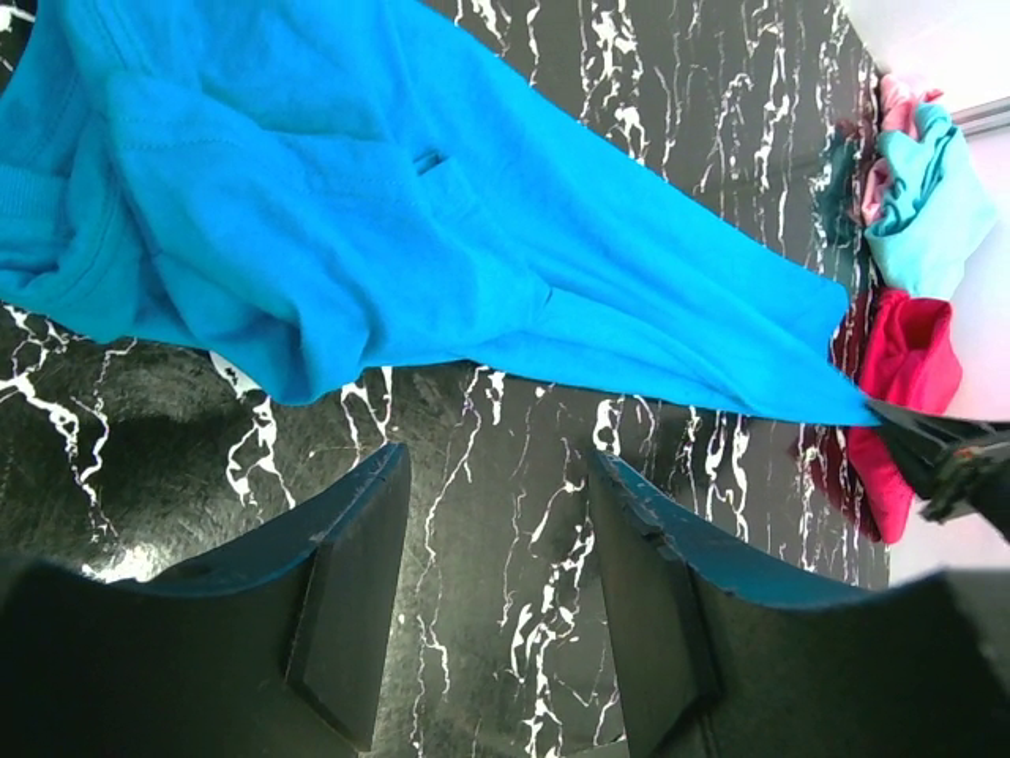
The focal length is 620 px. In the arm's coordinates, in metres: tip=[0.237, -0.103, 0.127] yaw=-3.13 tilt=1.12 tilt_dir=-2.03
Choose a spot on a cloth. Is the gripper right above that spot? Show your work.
Cloth: pixel (306, 190)
Going straight down, the gripper lands at: (290, 448)
Gap right in the image ≈ -0.015 m, ignoring height (the point only appears right of the landing spot because of the viewpoint)
Gap up in the image ≈ 0.087 m
Image right, in the arm's axes = (cos(yaw), sin(yaw)) = (cos(-3.13), sin(-3.13)) = (-1.000, -0.012)
Image up, in the arm's axes = (-sin(yaw), cos(yaw)) = (0.012, -1.000)
Move = gap right × image right + gap up × image up = -0.015 × (-1.000, -0.012) + 0.087 × (0.012, -1.000) = (0.016, -0.087) m
New position = tip + move = (0.237, -0.103) + (0.016, -0.087) = (0.253, -0.190) m
Distance to move = √(0.016² + (-0.087)²) = 0.088 m
Lined up (within 0.02 m)? 0.088 ≥ 0.02, so no
